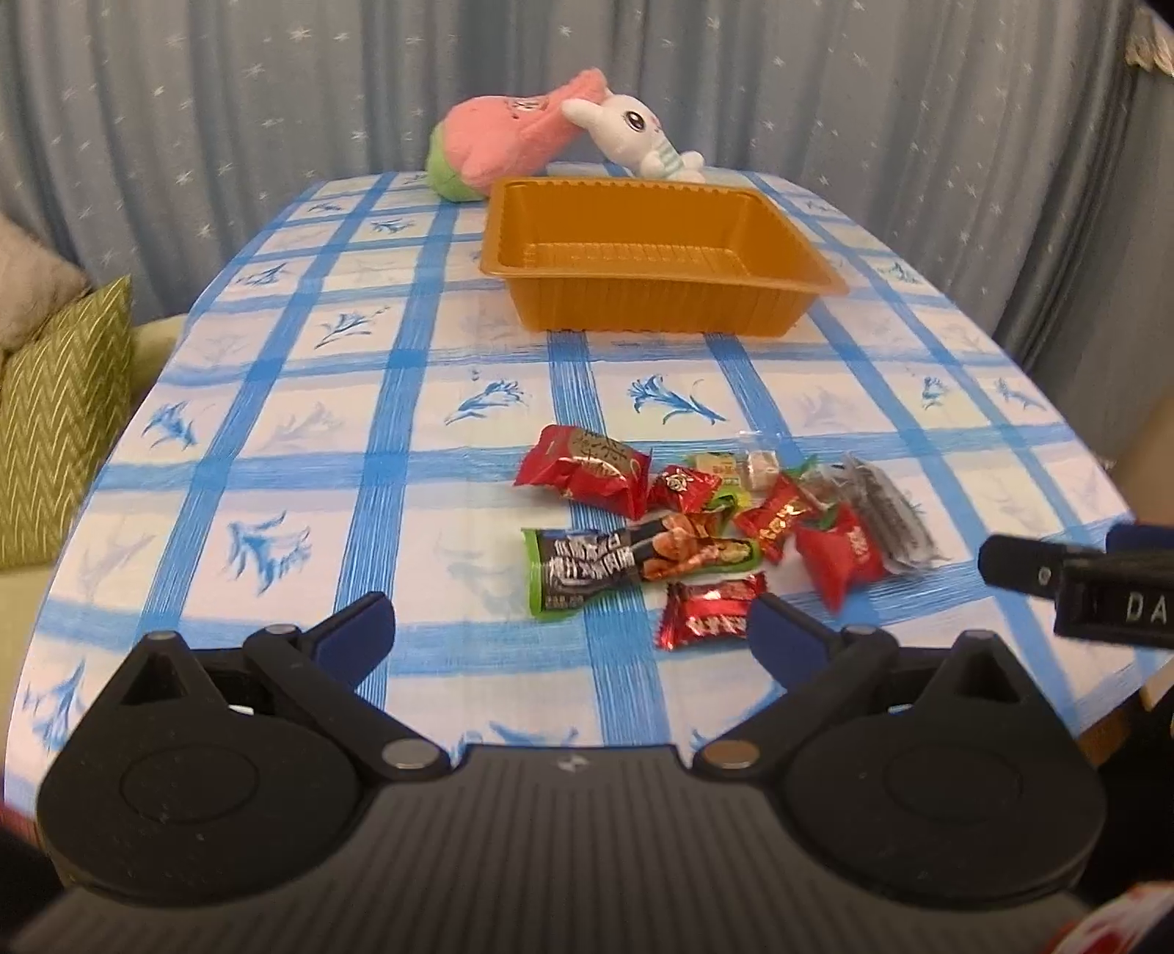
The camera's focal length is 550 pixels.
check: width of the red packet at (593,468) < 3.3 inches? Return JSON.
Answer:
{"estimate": true}
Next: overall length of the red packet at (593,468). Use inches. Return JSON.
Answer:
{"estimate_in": 2.5}
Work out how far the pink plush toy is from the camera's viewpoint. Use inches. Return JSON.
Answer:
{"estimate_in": 21.2}
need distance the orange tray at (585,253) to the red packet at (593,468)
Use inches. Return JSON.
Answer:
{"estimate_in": 12.1}
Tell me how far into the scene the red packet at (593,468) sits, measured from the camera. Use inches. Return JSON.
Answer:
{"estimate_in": 10.6}
